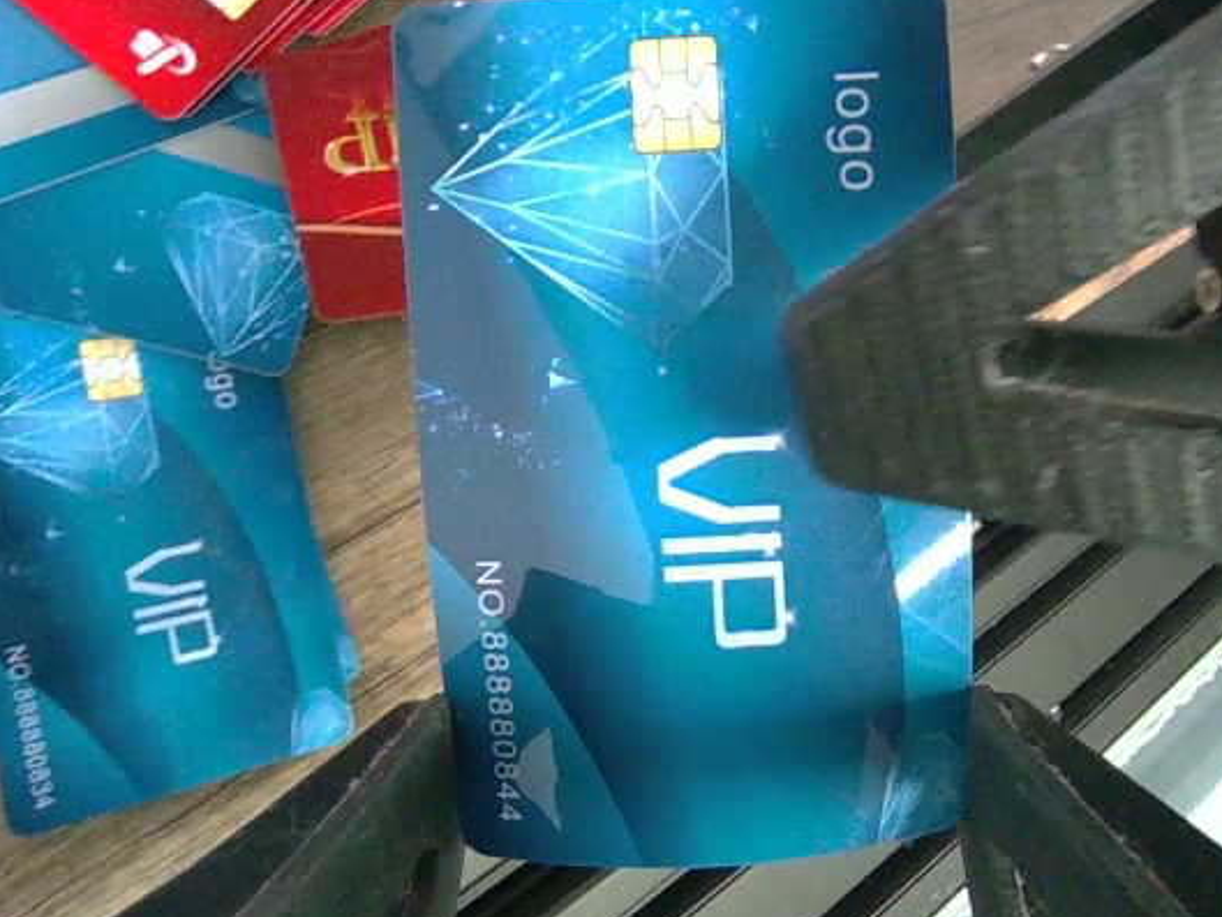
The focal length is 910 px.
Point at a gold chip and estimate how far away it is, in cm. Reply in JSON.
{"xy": [109, 356], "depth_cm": 15.8}
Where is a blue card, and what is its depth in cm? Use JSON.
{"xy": [705, 645], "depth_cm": 8.7}
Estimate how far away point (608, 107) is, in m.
0.09
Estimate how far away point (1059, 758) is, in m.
0.07
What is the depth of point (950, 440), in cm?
6.8
